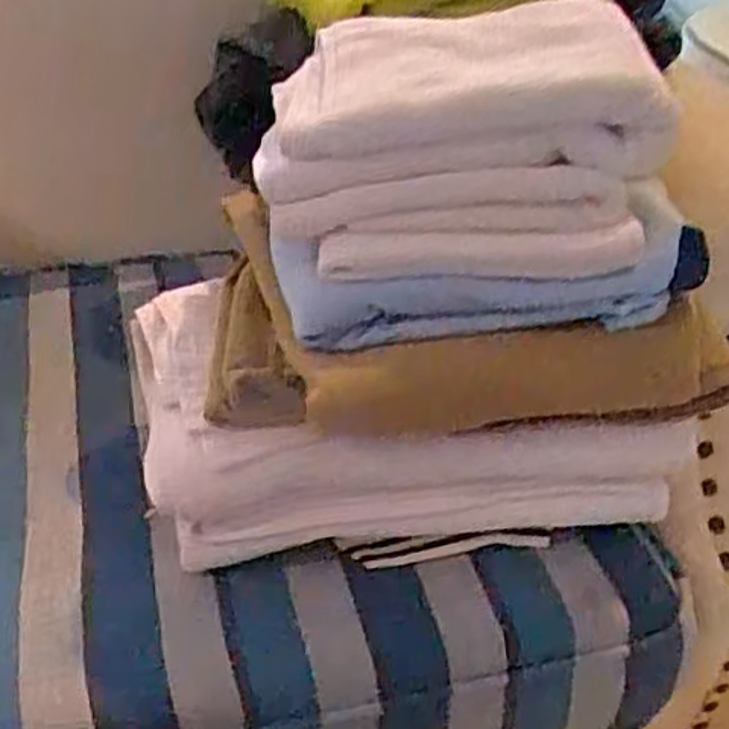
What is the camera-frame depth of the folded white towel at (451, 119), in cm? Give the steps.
Opposite edges: (264, 135), (677, 135)
Actual size across the line of sight ~ 27.4 cm
Size in pixels = 677 - 264 = 413 px
Focal length ~ 940 px
Distance = focal length * actual size / size in pixels = 940 * 27.4 / 413 = 62.4 cm
